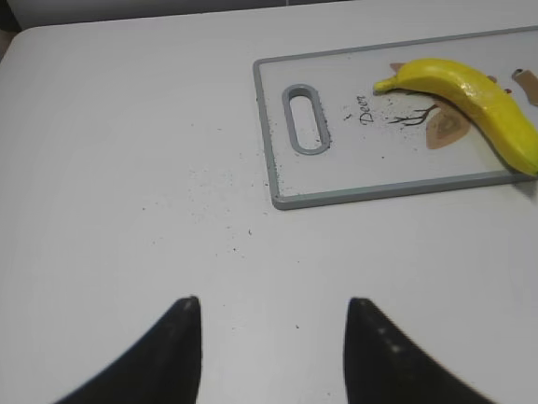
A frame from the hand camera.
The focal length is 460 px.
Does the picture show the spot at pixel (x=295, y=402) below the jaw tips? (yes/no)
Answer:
yes
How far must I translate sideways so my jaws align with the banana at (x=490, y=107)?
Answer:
right by 21.0 cm
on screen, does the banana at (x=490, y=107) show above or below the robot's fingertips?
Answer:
above
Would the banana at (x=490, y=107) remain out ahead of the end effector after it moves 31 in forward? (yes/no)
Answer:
no
